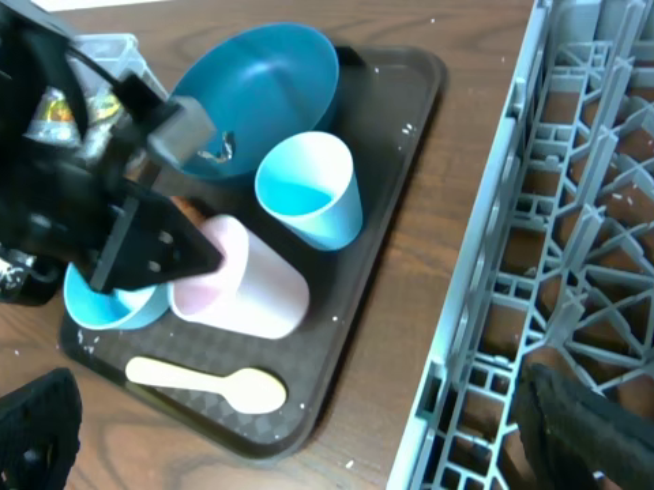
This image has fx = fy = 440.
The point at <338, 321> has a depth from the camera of 36 centimetres.
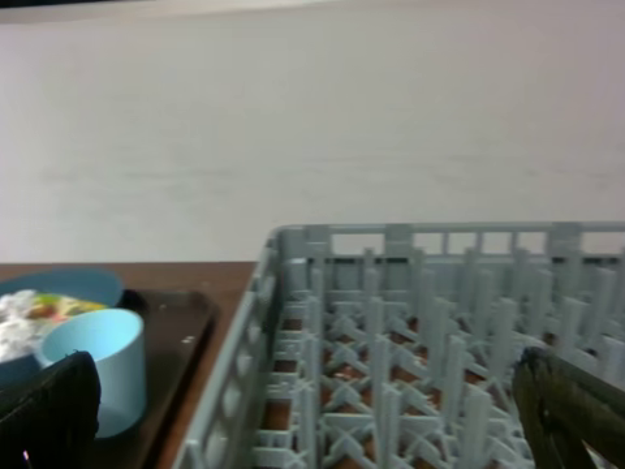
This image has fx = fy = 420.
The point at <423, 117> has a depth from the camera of 57 centimetres.
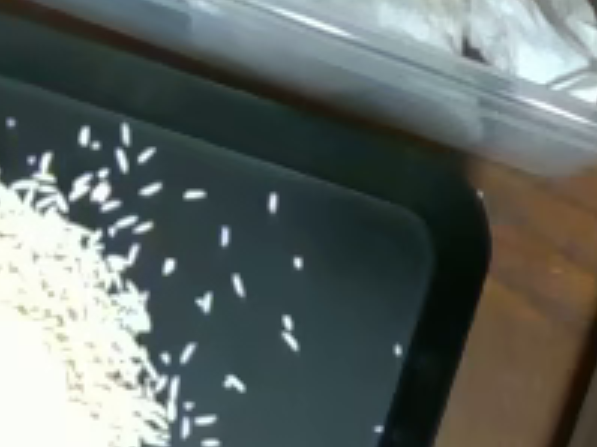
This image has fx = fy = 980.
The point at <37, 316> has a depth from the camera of 29 centimetres.
